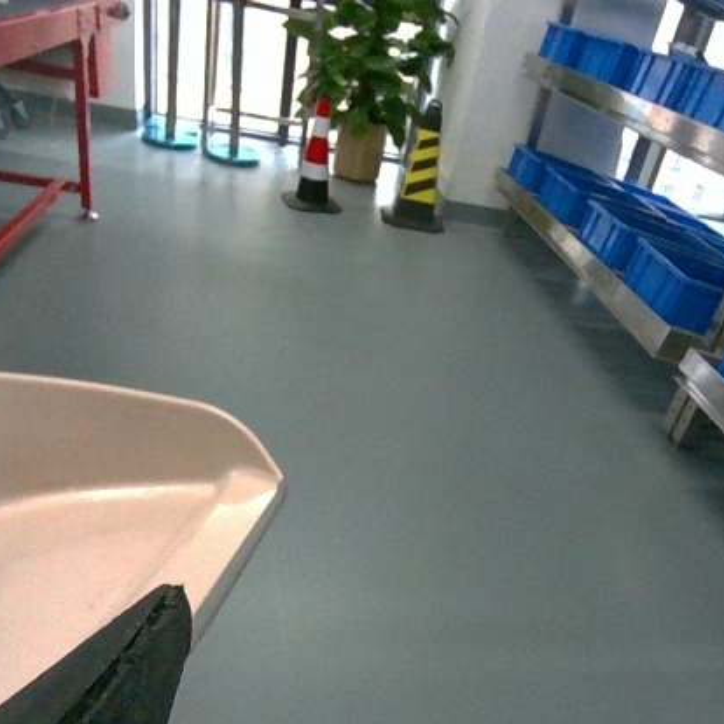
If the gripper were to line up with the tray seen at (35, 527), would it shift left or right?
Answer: left
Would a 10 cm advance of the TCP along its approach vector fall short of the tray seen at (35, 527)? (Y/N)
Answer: Y
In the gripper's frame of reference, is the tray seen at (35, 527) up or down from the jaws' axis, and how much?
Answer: 8.9 cm down
